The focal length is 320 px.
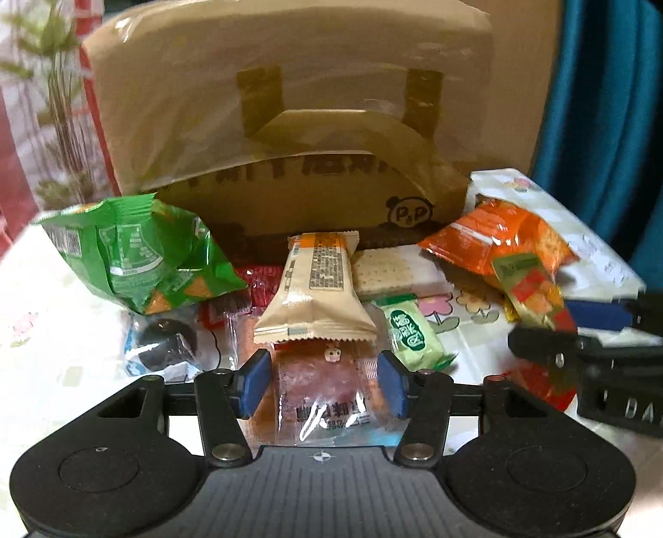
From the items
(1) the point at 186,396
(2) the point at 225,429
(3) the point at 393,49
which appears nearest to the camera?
(2) the point at 225,429

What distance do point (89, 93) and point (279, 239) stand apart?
3.151ft

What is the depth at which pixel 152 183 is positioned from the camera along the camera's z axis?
22.1 centimetres

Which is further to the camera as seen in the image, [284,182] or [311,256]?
[284,182]

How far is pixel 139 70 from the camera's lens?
16.1 cm

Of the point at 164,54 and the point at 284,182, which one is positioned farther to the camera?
the point at 284,182

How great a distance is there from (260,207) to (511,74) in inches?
22.11

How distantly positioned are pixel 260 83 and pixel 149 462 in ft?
0.710

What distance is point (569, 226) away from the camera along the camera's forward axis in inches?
15.01

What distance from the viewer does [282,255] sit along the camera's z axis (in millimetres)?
293

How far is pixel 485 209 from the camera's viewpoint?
272 mm

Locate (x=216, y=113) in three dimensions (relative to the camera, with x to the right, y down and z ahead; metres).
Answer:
(-0.080, -0.110, 0.196)

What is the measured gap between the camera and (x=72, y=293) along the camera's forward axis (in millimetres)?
266

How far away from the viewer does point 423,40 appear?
0.583ft

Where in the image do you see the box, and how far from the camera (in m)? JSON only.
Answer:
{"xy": [287, 134], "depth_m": 0.217}

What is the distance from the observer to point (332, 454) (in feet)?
0.195

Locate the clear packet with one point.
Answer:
[321,391]

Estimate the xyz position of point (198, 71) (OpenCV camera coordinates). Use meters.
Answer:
(-0.088, -0.134, 0.173)

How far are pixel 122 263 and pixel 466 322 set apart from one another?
0.846 ft
